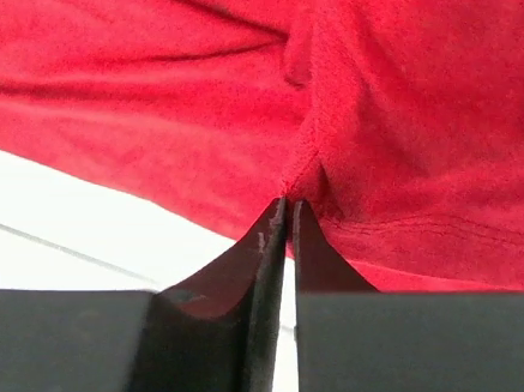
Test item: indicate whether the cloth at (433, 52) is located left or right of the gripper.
right
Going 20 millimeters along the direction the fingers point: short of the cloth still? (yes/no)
Yes
